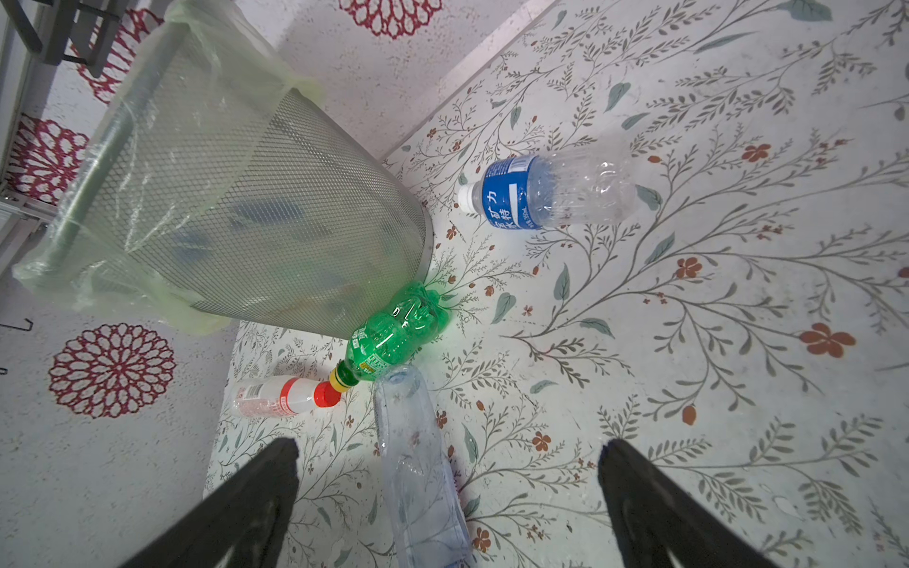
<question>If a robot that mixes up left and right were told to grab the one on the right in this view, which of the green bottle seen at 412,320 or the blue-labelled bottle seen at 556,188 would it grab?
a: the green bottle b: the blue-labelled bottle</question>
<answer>a</answer>
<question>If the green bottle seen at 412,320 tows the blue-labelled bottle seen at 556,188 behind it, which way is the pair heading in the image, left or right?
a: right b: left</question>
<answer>b</answer>
